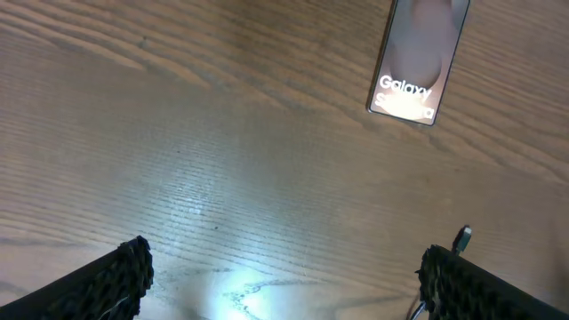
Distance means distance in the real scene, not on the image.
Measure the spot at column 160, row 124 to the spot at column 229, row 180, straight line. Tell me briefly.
That's roughly 8.6 cm.
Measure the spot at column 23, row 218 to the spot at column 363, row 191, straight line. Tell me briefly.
That's roughly 34.1 cm.
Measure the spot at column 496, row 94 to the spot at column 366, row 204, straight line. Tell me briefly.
That's roughly 19.4 cm.
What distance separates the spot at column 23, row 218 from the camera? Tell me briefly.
Maybe 27.4 cm.
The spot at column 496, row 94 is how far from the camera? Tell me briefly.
It's about 32.5 cm away.
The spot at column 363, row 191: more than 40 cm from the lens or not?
No
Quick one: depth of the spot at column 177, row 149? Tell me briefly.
Estimated at 28.4 cm.
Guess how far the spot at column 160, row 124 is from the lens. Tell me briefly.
Its depth is about 27.7 cm.
